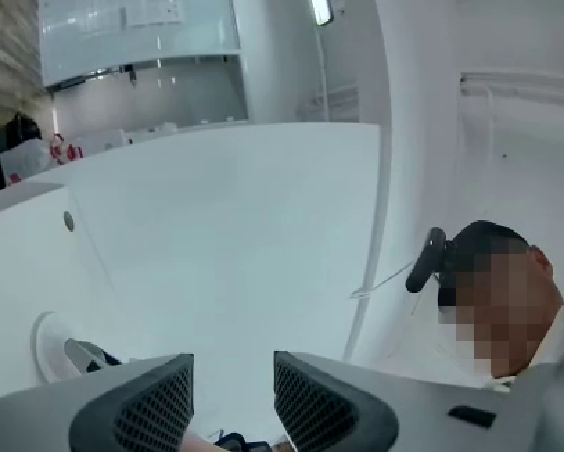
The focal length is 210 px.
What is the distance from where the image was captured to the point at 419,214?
1570mm

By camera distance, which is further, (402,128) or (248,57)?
(248,57)

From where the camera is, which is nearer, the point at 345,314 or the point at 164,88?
the point at 345,314

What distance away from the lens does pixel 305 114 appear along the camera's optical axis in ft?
9.294

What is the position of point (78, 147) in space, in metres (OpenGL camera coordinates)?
(-1.676, 0.735, -1.227)

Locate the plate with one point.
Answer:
(47,341)

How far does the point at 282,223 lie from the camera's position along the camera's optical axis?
0.957 m

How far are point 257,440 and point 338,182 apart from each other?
111.06 inches

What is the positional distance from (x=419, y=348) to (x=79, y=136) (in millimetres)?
4886

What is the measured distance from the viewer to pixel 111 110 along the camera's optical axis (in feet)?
6.203

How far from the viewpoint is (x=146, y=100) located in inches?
82.08

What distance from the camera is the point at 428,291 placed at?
204.9 cm

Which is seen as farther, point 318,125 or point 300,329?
point 300,329

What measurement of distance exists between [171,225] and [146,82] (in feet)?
8.472

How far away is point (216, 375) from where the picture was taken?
3.401 ft

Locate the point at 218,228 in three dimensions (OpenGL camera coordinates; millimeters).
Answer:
(-250, -6, -799)

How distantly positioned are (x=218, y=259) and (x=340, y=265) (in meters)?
0.775

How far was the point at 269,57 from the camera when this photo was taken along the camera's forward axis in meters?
2.505
